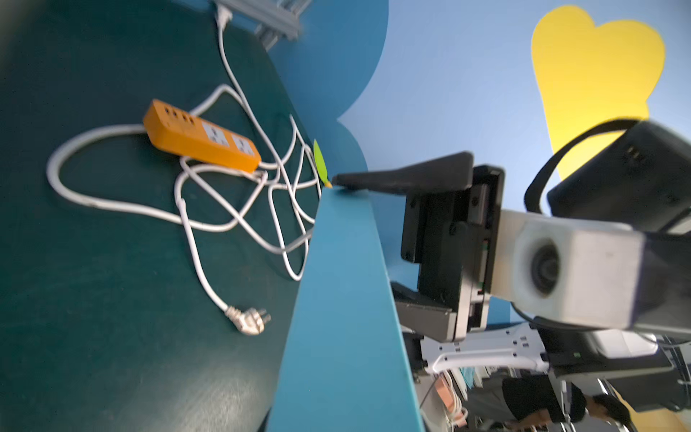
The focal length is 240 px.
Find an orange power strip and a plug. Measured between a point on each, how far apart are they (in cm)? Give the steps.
Orange power strip: pixel (181, 134), depth ≈ 29.7 cm
Plug: pixel (250, 320), depth ≈ 34.1 cm
Offset in the image plane ≈ 23.8 cm
Depth offset = 34.1 - 29.7 = 4.4 cm
Total distance = √(offset in the image plane² + depth offset²) = √(23.8² + 4.4²) = 24.2 cm
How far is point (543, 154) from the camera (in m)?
0.533
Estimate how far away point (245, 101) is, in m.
0.469
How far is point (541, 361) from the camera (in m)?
0.387
